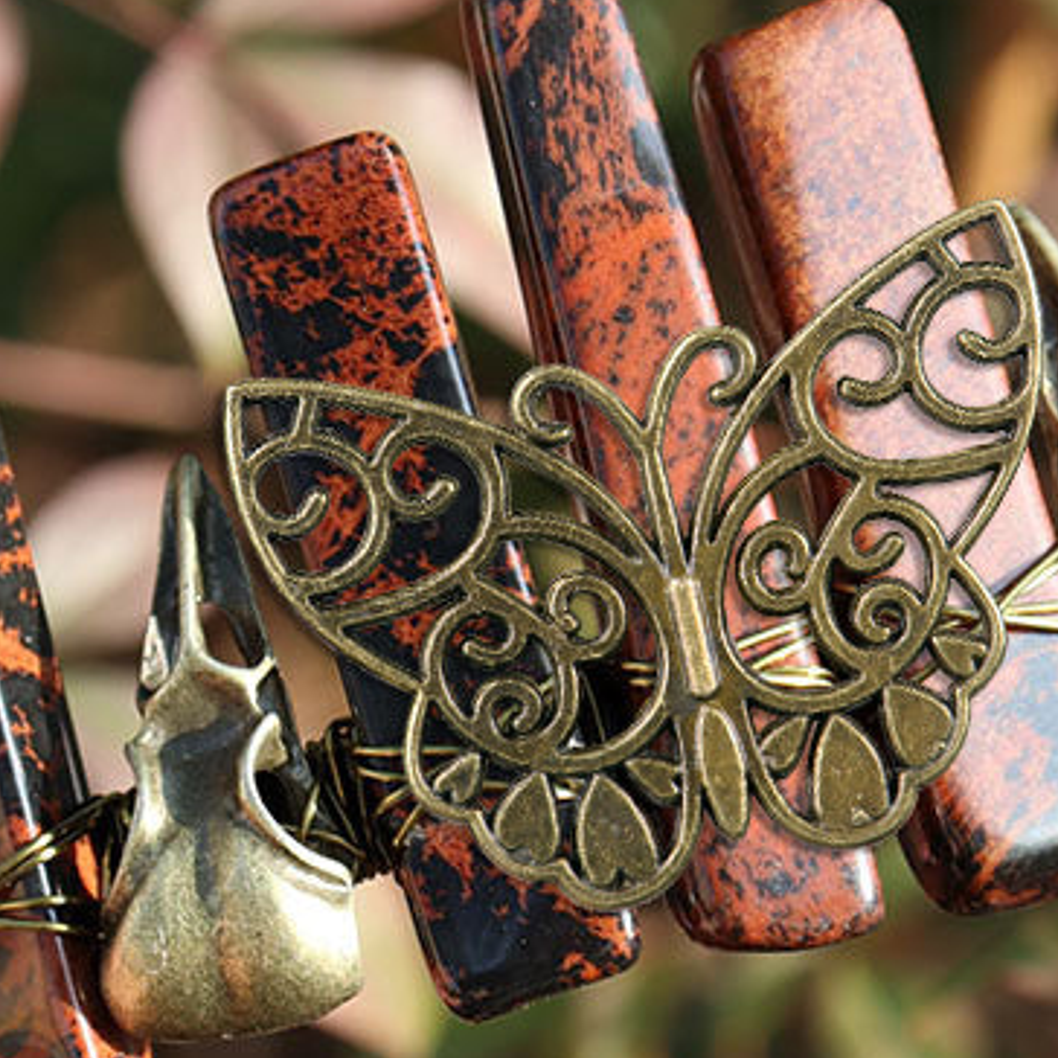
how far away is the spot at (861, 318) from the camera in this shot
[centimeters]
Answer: The camera is 18.5 cm from the spot at (861, 318).
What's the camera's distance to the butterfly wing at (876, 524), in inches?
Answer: Somewhere near 7.4 in.
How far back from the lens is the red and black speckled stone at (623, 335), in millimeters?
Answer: Roughly 185 mm.
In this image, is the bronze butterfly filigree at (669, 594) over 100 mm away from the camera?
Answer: Yes.
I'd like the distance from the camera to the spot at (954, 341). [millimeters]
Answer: 188 mm, roughly.
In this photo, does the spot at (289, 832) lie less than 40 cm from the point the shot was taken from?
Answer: Yes.
